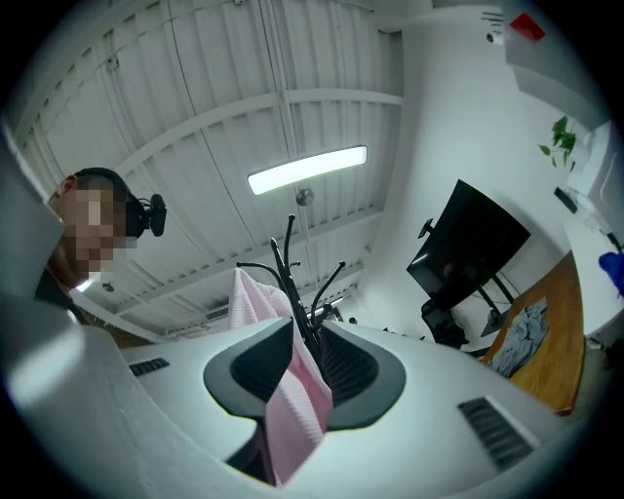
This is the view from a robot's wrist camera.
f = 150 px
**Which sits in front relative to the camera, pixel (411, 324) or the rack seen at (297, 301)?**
the rack seen at (297, 301)

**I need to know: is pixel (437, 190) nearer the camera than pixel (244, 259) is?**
yes

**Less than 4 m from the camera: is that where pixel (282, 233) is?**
yes

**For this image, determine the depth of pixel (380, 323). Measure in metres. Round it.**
3.7 m

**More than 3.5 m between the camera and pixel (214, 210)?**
no

